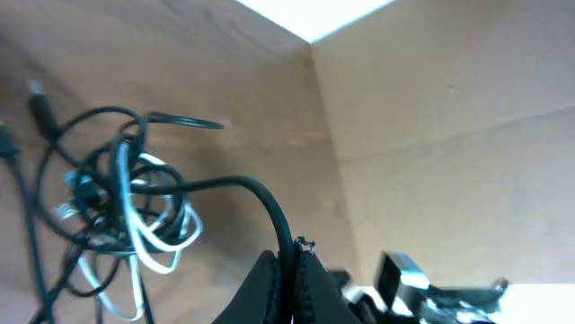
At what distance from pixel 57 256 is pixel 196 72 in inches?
13.58

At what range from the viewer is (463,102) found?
0.75 m

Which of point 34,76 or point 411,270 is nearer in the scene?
point 411,270

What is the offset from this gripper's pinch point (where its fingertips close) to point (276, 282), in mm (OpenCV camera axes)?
(-3, -3, -21)

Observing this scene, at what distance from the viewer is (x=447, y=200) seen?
2.569 ft

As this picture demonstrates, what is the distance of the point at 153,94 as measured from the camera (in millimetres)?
432

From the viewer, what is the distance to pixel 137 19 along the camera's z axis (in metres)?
0.44

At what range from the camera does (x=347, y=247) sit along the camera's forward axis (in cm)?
86.2

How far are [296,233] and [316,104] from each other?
43.4 centimetres

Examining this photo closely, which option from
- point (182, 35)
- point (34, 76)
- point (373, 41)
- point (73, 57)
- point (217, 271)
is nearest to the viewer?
point (34, 76)

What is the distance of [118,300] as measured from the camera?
334 millimetres

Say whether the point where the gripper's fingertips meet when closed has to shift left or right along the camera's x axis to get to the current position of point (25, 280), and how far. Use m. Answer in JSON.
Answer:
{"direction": "left", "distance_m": 0.249}

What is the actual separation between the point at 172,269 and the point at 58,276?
0.12 metres

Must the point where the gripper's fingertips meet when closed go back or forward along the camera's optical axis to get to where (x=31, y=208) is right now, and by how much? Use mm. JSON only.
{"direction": "forward", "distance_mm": 193}

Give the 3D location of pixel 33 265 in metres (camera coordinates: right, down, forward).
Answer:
(-0.249, 0.100, 0.280)

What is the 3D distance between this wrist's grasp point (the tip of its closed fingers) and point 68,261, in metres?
0.32

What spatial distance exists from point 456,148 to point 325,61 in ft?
1.56

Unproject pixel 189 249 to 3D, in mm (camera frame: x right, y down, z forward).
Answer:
(-147, 128, 425)

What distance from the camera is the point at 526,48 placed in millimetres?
683

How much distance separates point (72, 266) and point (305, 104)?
677mm

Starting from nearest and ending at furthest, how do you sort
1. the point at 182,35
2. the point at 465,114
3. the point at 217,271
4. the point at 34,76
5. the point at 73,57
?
the point at 34,76 < the point at 73,57 < the point at 217,271 < the point at 182,35 < the point at 465,114

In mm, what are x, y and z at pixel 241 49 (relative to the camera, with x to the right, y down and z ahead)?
(-109, -250, 649)

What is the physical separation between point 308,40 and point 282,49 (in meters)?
0.20

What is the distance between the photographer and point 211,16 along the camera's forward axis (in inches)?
23.13

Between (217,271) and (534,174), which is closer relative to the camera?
(217,271)

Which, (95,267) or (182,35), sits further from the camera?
(182,35)

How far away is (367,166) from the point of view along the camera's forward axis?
35.18 inches
